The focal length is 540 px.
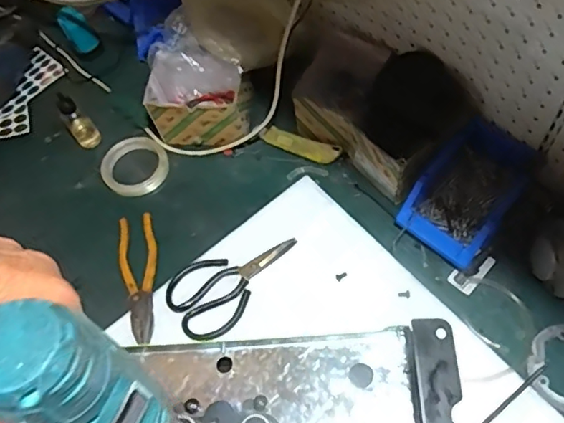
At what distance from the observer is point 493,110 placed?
719 millimetres

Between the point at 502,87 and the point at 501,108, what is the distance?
1.48 inches

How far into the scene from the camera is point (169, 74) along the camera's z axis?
2.693ft

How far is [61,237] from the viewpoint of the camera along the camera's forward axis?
2.613 ft

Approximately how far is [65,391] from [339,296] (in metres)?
0.53

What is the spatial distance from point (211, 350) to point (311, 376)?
8.7 cm

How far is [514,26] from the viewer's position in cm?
60.6

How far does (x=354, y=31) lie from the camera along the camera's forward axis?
0.83m

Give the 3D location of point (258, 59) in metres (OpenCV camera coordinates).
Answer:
(-0.035, -0.225, 0.807)

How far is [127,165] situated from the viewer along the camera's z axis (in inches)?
33.59

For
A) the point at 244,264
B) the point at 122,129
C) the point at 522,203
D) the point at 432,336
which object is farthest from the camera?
the point at 122,129

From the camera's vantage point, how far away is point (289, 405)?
41.8cm

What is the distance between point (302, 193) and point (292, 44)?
22.6 centimetres

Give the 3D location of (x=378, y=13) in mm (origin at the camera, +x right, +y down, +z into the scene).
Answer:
(138, -284, 767)

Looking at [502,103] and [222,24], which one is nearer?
[502,103]

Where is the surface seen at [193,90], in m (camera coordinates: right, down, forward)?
(-0.129, -0.176, 0.795)

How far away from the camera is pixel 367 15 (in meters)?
0.79

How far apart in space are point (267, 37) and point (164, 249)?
34.2 centimetres

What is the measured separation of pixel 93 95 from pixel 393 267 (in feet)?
1.89

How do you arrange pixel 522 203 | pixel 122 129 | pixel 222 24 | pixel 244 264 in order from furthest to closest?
pixel 122 129 > pixel 222 24 > pixel 244 264 > pixel 522 203

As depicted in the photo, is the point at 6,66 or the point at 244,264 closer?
the point at 244,264

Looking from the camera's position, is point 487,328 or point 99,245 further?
point 99,245

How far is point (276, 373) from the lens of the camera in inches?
16.96
